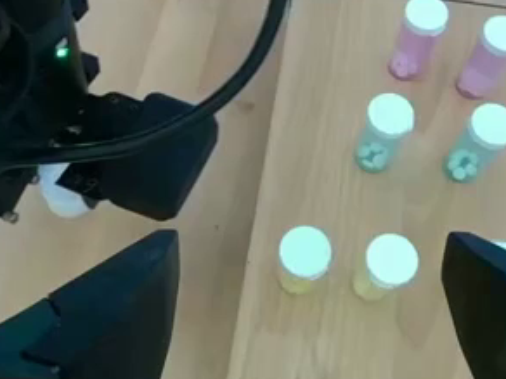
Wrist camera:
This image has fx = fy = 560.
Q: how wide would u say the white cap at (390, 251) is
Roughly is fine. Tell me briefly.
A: Somewhere near 3 centimeters.
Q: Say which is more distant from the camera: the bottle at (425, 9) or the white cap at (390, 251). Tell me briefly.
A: Probably the bottle.
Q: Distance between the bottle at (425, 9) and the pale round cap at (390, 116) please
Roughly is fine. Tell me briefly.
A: About 8 centimeters, straight-line.
